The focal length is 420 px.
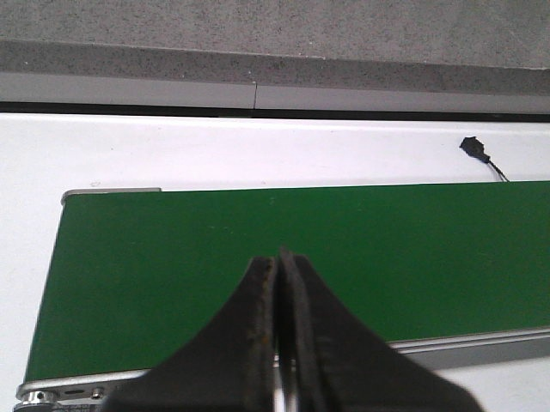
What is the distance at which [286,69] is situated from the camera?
0.507 meters

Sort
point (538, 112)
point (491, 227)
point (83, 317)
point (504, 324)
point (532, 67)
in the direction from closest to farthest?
point (83, 317) < point (504, 324) < point (491, 227) < point (532, 67) < point (538, 112)

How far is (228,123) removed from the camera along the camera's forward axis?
54.7 centimetres

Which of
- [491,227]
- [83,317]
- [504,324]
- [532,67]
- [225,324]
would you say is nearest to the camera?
[225,324]

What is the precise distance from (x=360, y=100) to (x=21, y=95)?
0.421 m

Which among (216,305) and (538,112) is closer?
(216,305)

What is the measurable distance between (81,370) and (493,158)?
0.534 metres

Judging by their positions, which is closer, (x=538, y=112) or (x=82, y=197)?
(x=82, y=197)

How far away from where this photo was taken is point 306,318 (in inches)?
3.19

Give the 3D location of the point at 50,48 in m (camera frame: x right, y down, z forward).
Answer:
(-0.241, -0.148, 0.454)

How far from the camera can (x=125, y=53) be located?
468 mm

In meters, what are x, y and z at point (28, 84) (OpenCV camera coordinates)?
(-0.284, -0.118, 0.489)

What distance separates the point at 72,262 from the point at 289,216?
0.173 m

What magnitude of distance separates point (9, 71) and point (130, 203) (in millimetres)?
254

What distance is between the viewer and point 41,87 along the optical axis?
0.496 m

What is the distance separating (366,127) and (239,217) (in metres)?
0.289

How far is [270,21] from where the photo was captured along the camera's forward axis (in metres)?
0.538

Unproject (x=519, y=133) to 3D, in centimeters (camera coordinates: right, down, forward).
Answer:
(35.1, -7.7, 61.3)

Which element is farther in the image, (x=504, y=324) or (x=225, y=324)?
(x=504, y=324)

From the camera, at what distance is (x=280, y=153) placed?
522 millimetres

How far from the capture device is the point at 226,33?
0.505 meters

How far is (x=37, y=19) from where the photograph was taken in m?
0.469

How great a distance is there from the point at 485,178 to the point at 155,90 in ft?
1.400
